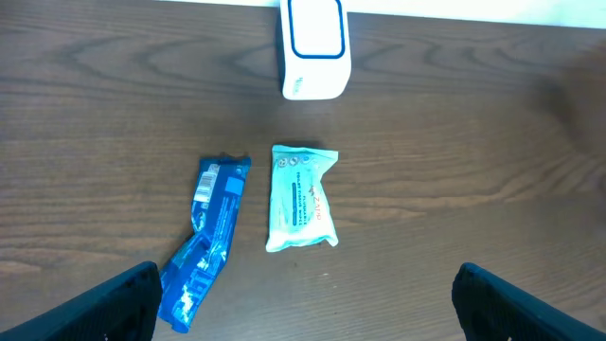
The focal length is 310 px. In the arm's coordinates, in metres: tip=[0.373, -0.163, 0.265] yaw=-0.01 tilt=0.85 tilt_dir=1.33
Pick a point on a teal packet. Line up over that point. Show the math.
Teal packet: at (301, 226)
Where the gripper would land: (241, 286)
Error right in the picture ≈ 0.057 m
Error up in the picture ≈ 0.063 m
Picture right, in the arm's axes = (cos(yaw), sin(yaw)) = (cos(-0.01), sin(-0.01)) = (1.000, -0.010)
Picture up, in the arm's axes = (-sin(yaw), cos(yaw)) = (0.010, 1.000)
Move = error right × picture right + error up × picture up = 0.057 × (1.000, -0.010) + 0.063 × (0.010, 1.000) = (0.058, 0.062) m
Goal = tip + move = (0.373, -0.163) + (0.058, 0.062) = (0.431, -0.101) m
Distance to move = √(0.058² + 0.062²) = 0.085 m
Lined up before the move (within 0.02 m)? 0.085 ≥ 0.02, so no
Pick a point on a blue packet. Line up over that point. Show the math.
Blue packet: at (190, 273)
Where the gripper would land: (241, 286)
Error right in the picture ≈ -0.053 m
Error up in the picture ≈ 0.010 m
Picture right, in the arm's axes = (cos(yaw), sin(yaw)) = (cos(-0.01), sin(-0.01)) = (1.000, -0.010)
Picture up, in the arm's axes = (-sin(yaw), cos(yaw)) = (0.010, 1.000)
Move = error right × picture right + error up × picture up = -0.053 × (1.000, -0.010) + 0.010 × (0.010, 1.000) = (-0.053, 0.011) m
Goal = tip + move = (0.373, -0.163) + (-0.053, 0.011) = (0.320, -0.152) m
Distance to move = √((-0.053)² + 0.011²) = 0.054 m
Lined up before the move (within 0.02 m)? 0.054 ≥ 0.02, so no
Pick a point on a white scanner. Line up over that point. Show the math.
White scanner: at (316, 67)
Where the gripper would land: (241, 286)
Error right in the picture ≈ 0.066 m
Error up in the picture ≈ 0.258 m
Picture right, in the arm's axes = (cos(yaw), sin(yaw)) = (cos(-0.01), sin(-0.01)) = (1.000, -0.010)
Picture up, in the arm's axes = (-sin(yaw), cos(yaw)) = (0.010, 1.000)
Move = error right × picture right + error up × picture up = 0.066 × (1.000, -0.010) + 0.258 × (0.010, 1.000) = (0.069, 0.257) m
Goal = tip + move = (0.373, -0.163) + (0.069, 0.257) = (0.442, 0.094) m
Distance to move = √(0.069² + 0.257²) = 0.266 m
Lined up before the move (within 0.02 m)? 0.266 ≥ 0.02, so no
